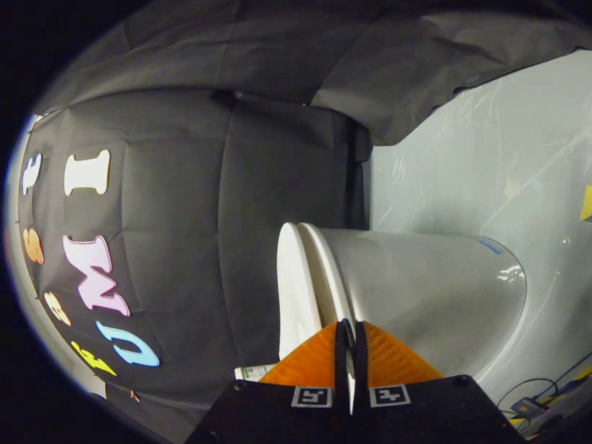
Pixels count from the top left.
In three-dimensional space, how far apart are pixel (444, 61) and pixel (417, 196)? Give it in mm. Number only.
420
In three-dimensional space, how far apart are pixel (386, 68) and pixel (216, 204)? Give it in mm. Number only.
639
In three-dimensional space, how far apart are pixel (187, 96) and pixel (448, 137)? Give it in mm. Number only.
761
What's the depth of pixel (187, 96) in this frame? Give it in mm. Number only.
591
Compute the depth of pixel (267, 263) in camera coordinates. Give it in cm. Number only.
75.0
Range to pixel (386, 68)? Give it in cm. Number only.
46.0
